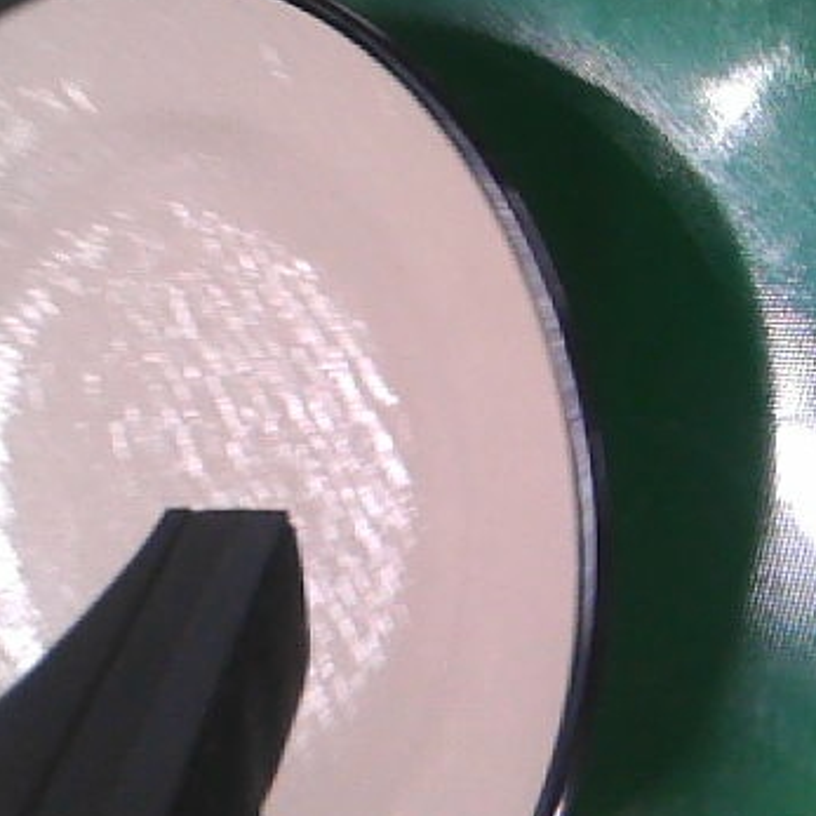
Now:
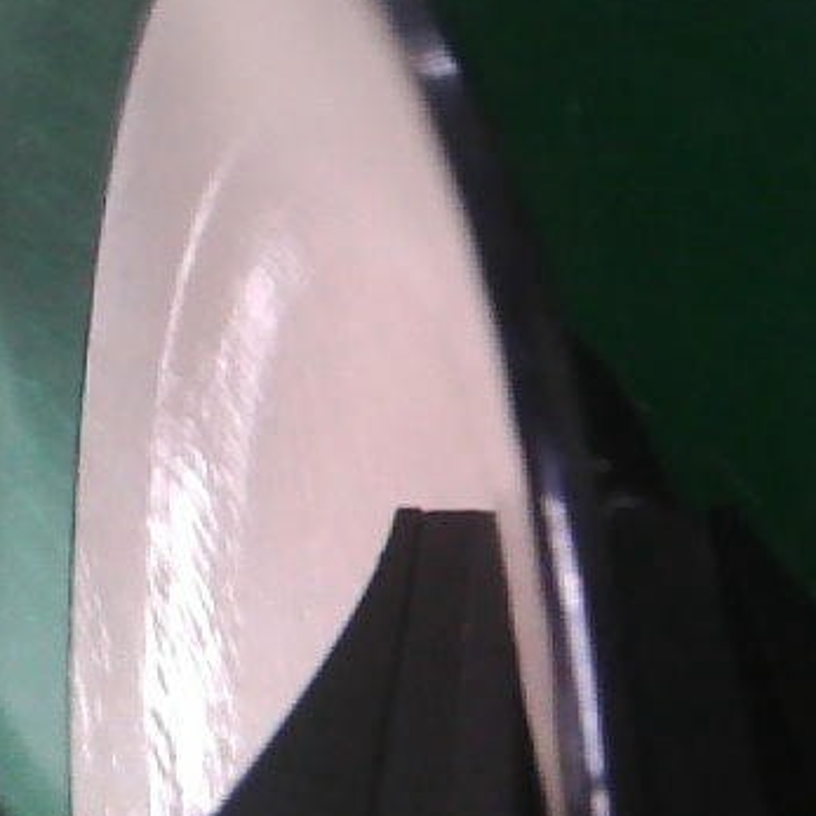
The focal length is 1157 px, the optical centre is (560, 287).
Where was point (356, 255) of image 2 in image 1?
[44, 172]
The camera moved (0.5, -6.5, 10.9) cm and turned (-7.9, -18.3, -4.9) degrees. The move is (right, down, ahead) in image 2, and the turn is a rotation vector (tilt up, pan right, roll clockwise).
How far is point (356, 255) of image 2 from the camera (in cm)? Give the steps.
In image 1: (44, 172)
Lens distortion: small
With the camera's turn undone = (44, 172) rotated by (7.9, 18.3, 4.9) degrees = (454, -3)
Shift in y = -3 − 255 = -258 px
Pixels from centre = -3 − 287 = -290 px
Depth = (focal length × move down − pixels from centre × move ahead) ÷ shift = (1157 × (-6.5) − (-290) × 10.9) ÷ (-258) = (-7520.5 − (-3161)) ÷ (-258) = -4359.5 ÷ (-258) = 16.9 cm
